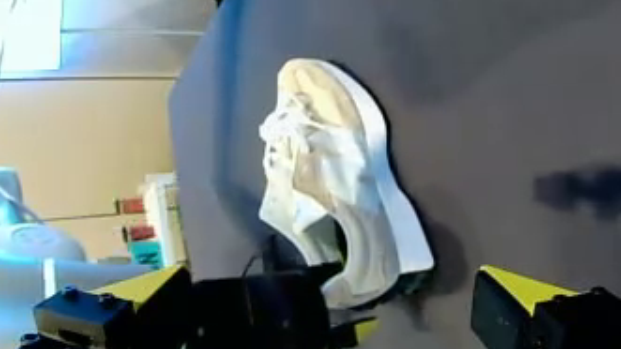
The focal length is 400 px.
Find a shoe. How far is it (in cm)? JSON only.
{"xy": [327, 166], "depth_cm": 35.0}
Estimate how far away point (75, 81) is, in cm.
198.0
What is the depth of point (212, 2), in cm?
270.7
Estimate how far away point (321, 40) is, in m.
0.50
